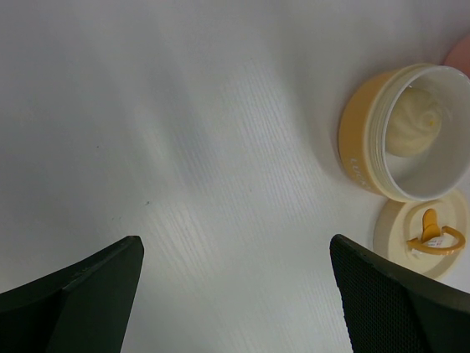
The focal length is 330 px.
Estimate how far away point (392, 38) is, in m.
0.295
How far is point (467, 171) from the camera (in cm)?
28.6
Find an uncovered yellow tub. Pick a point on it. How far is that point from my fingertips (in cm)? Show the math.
Where the fingertips would meet: at (233, 244), depth: about 14.9 cm
Uncovered yellow tub: at (407, 130), depth: about 27.1 cm
Ahead = object depth - fingertip depth = 27.1 - 14.9 = 12.2 cm
Right of the fingertips: about 14.6 cm
Down from the fingertips: about -7.9 cm
Straight-line distance = sqrt(ahead^2 + right^2 + down^2) = sqrt(12.2^2 + 14.6^2 + (-7.9)^2) = 20.6 cm
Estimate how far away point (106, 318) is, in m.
0.111
